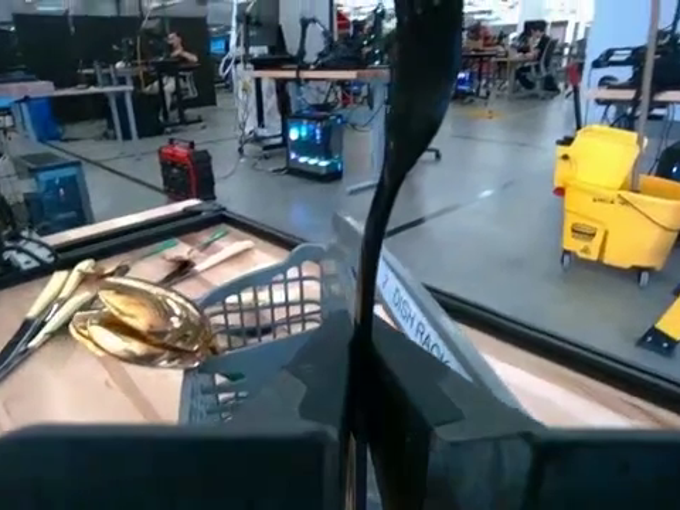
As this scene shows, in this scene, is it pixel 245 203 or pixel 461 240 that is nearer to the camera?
pixel 461 240

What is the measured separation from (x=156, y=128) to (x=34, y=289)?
16.992 feet

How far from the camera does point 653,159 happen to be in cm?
244.8

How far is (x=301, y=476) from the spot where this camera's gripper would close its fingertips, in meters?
0.076

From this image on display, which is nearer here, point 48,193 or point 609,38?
point 48,193

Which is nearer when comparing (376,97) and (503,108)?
(376,97)

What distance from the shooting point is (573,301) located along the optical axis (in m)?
1.979

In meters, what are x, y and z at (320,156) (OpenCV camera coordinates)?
(-0.164, -0.817, 3.801)

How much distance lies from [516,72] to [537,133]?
1.163m

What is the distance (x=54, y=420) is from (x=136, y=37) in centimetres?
574.9

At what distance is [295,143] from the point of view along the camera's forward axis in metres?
3.916

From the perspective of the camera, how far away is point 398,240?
8.653 feet

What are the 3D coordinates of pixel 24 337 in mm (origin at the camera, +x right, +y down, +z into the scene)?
(-352, 92, 491)

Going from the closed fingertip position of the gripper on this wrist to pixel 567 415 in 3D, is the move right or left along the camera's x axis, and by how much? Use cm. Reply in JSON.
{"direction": "right", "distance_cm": 17.8}

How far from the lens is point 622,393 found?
402mm

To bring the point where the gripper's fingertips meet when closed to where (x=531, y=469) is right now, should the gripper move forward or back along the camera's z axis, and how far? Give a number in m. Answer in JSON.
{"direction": "back", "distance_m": 0.071}

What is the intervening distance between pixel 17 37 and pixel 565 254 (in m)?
5.280

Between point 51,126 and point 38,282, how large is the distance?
5049 mm

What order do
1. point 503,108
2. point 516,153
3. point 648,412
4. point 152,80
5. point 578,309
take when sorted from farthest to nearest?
1. point 503,108
2. point 152,80
3. point 516,153
4. point 578,309
5. point 648,412

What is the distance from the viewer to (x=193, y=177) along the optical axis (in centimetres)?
307.6

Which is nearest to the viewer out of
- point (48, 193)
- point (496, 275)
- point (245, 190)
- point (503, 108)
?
point (496, 275)

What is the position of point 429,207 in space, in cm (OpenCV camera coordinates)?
(60.1, -32.2, 314.6)

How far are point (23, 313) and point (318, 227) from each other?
2351 mm

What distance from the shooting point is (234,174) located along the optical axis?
410.2 cm

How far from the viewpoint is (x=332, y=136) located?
3.700m

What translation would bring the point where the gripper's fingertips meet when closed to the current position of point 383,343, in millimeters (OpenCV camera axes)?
(4, -1, -23)

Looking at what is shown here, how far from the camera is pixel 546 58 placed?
216.03 inches
